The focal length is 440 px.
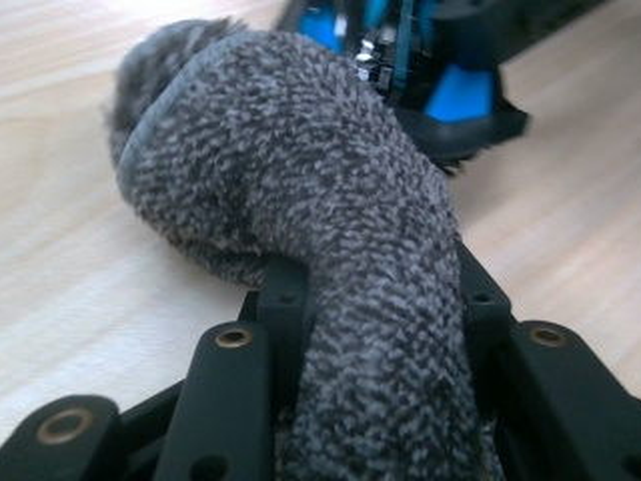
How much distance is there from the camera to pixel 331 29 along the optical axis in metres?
0.111

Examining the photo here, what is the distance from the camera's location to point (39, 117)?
12.3cm

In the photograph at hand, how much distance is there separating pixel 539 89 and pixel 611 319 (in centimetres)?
8.6

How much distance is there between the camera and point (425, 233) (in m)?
0.071

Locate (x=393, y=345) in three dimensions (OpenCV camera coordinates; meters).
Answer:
(0.010, 0.014, 0.059)

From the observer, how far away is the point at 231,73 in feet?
0.232

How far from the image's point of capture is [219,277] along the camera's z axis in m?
0.112

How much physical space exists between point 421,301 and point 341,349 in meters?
0.014

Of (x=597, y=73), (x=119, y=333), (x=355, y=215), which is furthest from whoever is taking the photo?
(x=597, y=73)

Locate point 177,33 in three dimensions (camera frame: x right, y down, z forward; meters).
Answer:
(-0.025, -0.036, 0.075)

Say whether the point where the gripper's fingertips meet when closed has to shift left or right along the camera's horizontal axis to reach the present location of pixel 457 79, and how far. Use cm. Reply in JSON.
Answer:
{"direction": "right", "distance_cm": 2.4}

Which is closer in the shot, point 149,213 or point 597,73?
point 149,213

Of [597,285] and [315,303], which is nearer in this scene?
[315,303]

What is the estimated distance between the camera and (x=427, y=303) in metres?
0.064

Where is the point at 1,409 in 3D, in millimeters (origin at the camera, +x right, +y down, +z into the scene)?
(-70, 37, 95)

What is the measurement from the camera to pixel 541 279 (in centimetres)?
13.0

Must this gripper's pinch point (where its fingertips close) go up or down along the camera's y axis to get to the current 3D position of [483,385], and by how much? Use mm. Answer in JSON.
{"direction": "down", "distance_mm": 17}

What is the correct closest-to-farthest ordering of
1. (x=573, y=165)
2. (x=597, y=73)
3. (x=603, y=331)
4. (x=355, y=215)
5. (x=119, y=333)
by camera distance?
(x=355, y=215)
(x=119, y=333)
(x=603, y=331)
(x=573, y=165)
(x=597, y=73)

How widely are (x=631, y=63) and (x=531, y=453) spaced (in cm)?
18.2

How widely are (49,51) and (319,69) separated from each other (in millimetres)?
104

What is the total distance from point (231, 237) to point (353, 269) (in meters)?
0.027

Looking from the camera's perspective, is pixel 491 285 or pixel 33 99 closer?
pixel 491 285

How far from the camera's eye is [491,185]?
140 mm

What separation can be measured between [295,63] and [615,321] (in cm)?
12.1

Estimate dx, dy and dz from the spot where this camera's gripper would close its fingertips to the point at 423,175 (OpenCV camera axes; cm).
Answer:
(0.8, -1.9, -3.6)

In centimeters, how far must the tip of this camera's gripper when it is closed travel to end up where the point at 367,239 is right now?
4.6

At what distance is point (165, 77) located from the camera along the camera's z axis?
7.3cm
